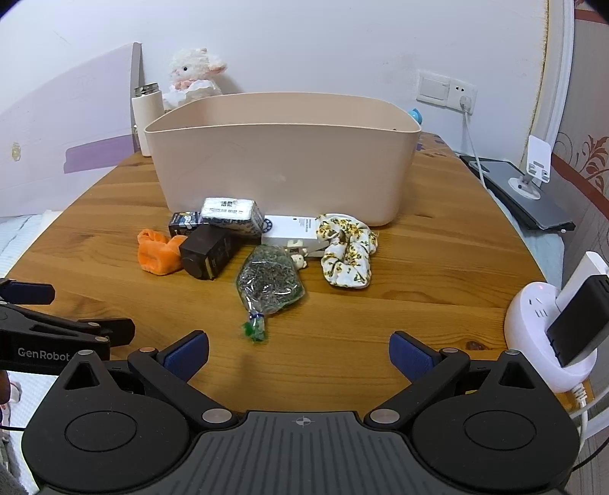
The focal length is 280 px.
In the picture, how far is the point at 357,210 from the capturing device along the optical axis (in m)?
0.283

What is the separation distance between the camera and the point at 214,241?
239 mm

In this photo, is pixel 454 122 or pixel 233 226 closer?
pixel 233 226

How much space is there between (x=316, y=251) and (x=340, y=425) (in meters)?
0.211

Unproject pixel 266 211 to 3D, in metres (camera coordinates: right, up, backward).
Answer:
(-0.040, 0.056, -0.287)

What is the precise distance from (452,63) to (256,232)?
70.4 cm

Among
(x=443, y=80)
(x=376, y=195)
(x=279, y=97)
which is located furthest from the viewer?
(x=443, y=80)

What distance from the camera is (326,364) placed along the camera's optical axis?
190 mm

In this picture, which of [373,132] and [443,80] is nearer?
[373,132]

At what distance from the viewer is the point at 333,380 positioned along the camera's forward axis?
0.181 metres

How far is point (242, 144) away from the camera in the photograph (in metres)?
0.232

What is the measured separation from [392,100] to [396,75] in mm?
71

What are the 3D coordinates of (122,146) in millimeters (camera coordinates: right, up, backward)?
(-541, 355, -657)

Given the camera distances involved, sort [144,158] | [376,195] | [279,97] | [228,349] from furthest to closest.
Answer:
1. [144,158]
2. [279,97]
3. [376,195]
4. [228,349]

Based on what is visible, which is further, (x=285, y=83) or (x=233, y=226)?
(x=285, y=83)

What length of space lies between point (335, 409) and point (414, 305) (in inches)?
4.52

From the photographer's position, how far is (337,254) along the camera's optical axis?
0.245 meters

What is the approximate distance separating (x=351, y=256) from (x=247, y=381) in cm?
13.7

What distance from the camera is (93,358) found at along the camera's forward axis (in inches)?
2.75

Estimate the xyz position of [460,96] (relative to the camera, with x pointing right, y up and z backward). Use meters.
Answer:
(0.418, 0.457, -0.576)

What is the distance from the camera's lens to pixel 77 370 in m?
0.062

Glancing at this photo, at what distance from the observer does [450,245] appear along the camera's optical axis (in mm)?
293

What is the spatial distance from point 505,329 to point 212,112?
0.469 m
